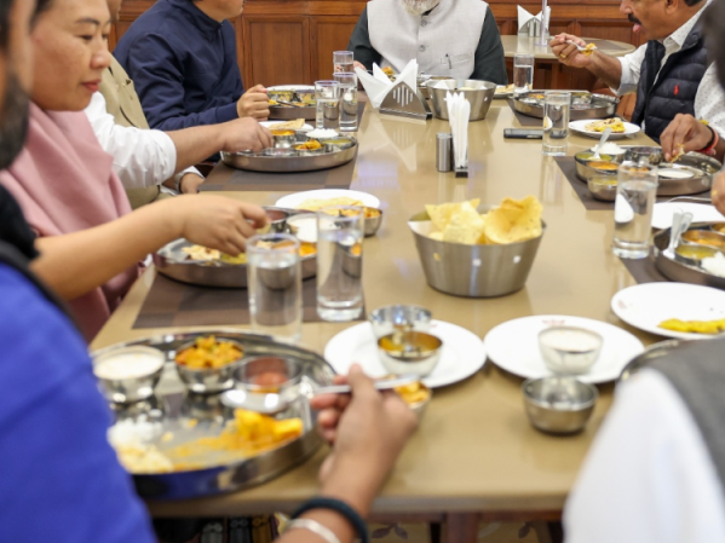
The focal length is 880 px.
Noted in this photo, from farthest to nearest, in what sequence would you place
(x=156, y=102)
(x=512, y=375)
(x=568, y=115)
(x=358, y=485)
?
(x=156, y=102) > (x=568, y=115) > (x=512, y=375) > (x=358, y=485)

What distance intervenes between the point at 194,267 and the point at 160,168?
86 cm

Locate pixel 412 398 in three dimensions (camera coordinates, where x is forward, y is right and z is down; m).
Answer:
(1.12, 0.06, 0.16)

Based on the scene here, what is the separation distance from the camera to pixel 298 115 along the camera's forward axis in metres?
3.19

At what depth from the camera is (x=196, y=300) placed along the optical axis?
1534 millimetres

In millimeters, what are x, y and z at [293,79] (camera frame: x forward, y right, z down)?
(5854, -459, -1287)

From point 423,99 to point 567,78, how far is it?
2.63 metres

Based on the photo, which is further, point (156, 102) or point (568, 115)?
point (156, 102)

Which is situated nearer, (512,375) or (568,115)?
(512,375)

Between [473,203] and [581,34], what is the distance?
15.2 feet

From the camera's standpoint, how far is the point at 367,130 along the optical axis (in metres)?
3.02

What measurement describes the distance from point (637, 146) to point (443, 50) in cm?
194

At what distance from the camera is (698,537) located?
52cm

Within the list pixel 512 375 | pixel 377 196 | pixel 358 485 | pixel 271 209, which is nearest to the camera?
pixel 358 485

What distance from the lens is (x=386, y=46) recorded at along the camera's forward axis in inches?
162

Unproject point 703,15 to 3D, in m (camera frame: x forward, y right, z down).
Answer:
(0.87, 0.35, -0.26)

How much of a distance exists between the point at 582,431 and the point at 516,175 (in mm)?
1350

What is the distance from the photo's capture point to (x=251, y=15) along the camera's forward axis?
5.65m

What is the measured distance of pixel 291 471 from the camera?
3.41 ft

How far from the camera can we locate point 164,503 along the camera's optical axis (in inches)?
38.7

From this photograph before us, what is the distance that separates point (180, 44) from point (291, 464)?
247cm

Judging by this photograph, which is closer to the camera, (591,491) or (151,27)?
(591,491)

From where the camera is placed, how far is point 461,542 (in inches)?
41.6
